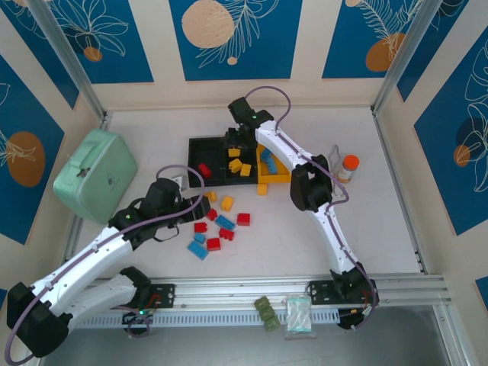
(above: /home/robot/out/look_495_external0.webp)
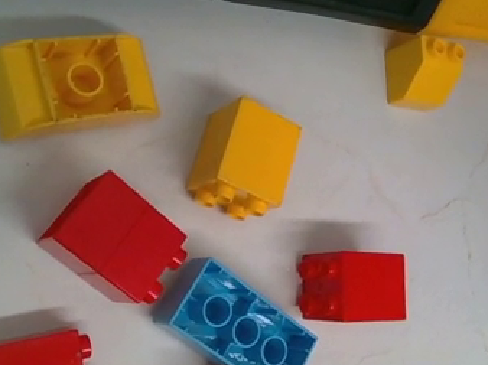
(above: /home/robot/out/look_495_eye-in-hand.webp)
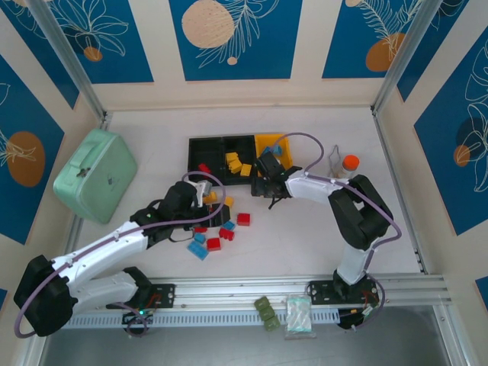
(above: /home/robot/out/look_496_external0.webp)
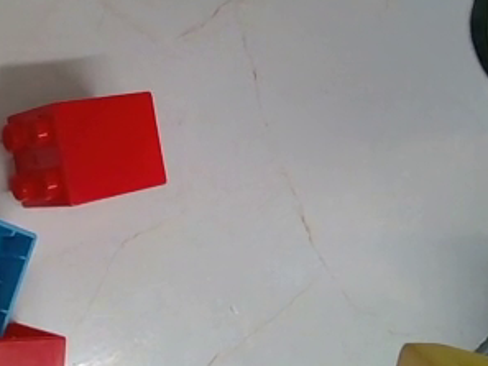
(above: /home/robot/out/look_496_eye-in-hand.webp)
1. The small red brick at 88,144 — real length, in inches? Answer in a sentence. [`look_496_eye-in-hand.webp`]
The overall length of the small red brick at 88,144 works out to 2.0 inches.
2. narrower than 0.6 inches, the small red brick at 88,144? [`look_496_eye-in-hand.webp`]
No.
